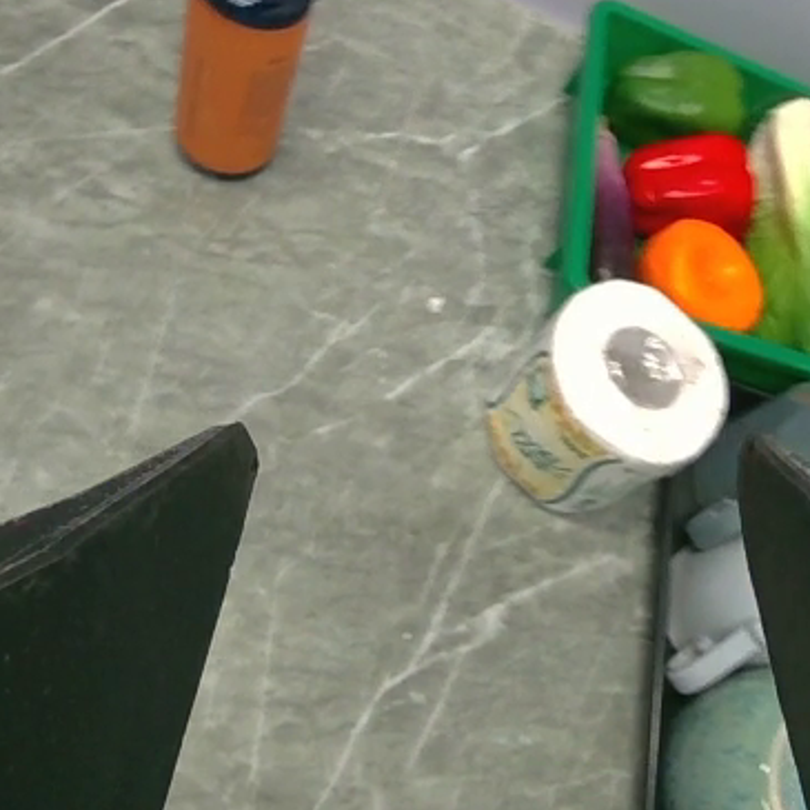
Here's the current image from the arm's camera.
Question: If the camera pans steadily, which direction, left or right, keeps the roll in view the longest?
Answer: right

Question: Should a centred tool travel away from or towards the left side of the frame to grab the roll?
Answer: away from

